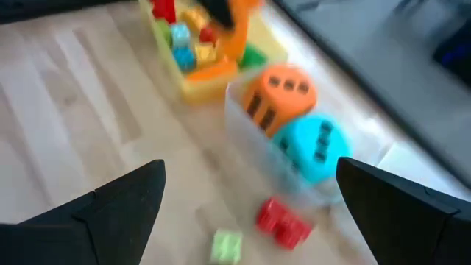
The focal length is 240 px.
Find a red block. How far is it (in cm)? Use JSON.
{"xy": [282, 221], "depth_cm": 29.6}
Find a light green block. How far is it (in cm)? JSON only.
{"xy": [227, 244], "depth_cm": 27.8}
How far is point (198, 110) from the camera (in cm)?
38.1
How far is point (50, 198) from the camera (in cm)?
27.8
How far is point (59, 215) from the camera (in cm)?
6.0
